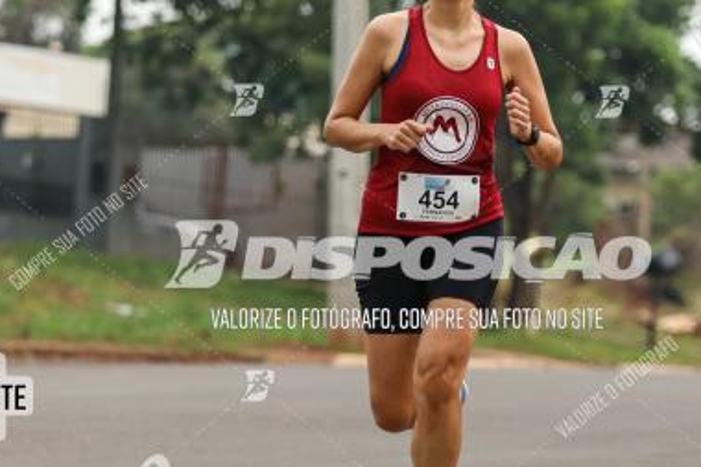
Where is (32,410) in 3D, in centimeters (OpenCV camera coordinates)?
(-222, 124, 1482)

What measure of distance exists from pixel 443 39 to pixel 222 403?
363 inches

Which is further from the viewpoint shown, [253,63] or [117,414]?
[253,63]

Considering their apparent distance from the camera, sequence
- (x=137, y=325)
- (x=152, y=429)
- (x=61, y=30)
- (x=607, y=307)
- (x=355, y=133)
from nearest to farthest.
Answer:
1. (x=355, y=133)
2. (x=152, y=429)
3. (x=137, y=325)
4. (x=607, y=307)
5. (x=61, y=30)

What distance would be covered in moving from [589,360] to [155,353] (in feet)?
28.6

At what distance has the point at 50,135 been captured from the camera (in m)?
36.8

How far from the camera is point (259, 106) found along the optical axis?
33.2m

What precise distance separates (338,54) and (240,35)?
9236mm

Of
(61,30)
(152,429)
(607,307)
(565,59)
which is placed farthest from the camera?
(61,30)

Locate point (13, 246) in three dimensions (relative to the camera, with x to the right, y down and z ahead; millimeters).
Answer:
(-4953, 193, 31339)

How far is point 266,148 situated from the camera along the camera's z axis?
33.8 m

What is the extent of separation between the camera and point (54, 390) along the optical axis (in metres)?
17.2

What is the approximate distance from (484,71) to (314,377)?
1380 cm

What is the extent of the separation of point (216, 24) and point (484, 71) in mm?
28917

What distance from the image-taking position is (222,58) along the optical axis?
3809 centimetres

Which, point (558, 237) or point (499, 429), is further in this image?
point (558, 237)

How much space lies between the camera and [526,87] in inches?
300

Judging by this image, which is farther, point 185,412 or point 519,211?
point 519,211

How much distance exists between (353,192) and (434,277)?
1734 cm

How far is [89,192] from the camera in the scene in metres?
36.8

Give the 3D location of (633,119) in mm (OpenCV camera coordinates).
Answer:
(4868, -1968, 36253)

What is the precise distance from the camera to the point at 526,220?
116 ft

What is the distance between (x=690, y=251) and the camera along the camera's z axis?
4191 cm
